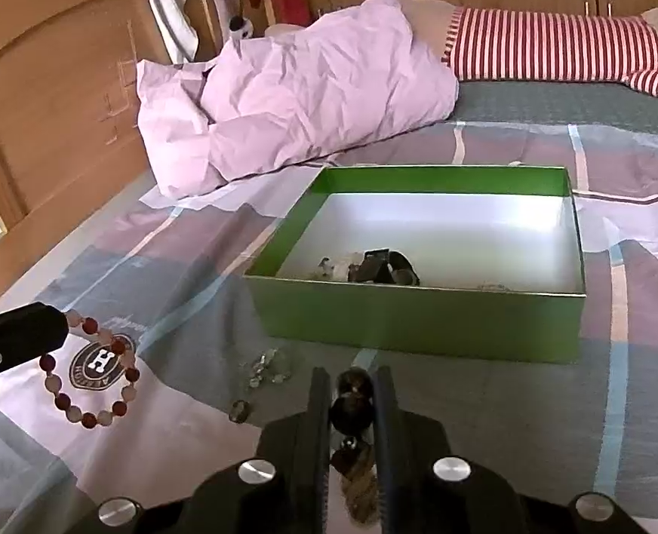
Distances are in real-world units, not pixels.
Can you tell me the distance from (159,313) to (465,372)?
32.7 cm

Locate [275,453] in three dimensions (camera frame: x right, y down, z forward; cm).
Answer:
(-1.1, 3.6, 8.4)

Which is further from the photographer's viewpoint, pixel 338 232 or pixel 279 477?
pixel 338 232

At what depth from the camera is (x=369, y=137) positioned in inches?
28.70

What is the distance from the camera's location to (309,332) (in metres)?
0.40

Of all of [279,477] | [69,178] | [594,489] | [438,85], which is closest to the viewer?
[279,477]

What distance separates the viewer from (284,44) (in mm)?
764

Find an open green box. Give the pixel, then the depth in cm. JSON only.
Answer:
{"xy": [422, 323], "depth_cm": 34.8}

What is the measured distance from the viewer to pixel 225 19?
35.62 inches

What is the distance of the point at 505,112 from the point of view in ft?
2.55

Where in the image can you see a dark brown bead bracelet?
[355, 474]

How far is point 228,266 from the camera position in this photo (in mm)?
535

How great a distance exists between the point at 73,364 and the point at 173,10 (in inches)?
26.71

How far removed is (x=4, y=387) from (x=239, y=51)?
2.066ft

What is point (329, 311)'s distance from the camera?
37.5 cm

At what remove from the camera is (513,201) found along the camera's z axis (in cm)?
46.9

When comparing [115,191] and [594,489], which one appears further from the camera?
[115,191]

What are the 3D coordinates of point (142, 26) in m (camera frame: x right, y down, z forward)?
(-0.352, -0.443, 0.730)

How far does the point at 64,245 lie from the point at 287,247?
416 millimetres
